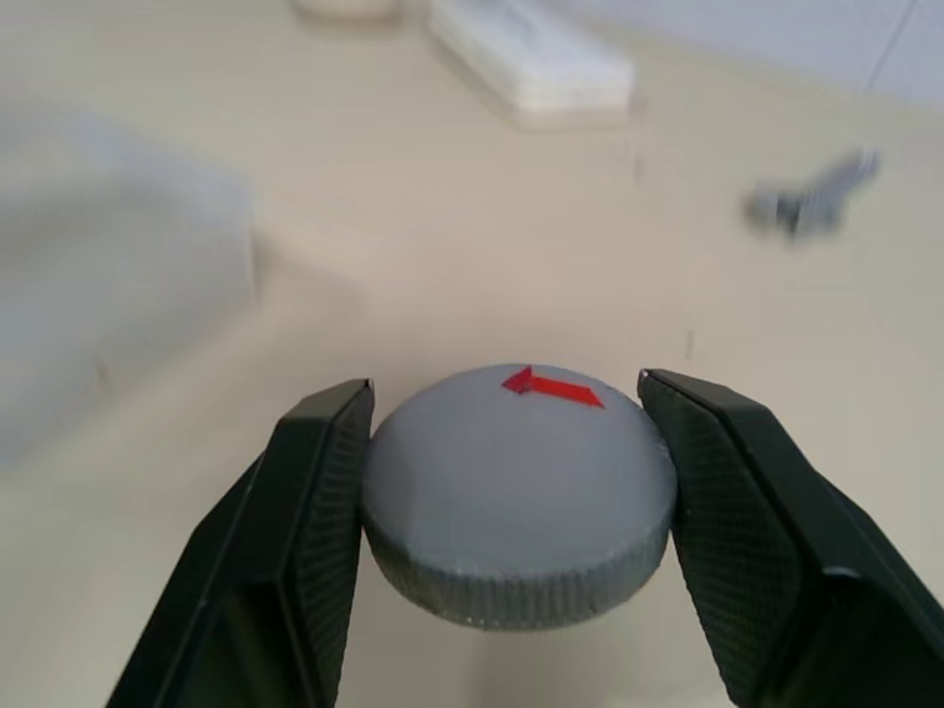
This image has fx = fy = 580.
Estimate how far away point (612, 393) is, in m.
0.095
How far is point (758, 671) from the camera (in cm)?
6.3
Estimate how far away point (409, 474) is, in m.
0.082
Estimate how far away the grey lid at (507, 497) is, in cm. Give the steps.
Real span ≈ 4.3 cm
Edges: (363, 497), (674, 497)
Apparent span = 674 − 363 = 311 px
Distance from the camera = focal length × real span / apparent span = 580 × 4.3 / 311 = 8.0 cm
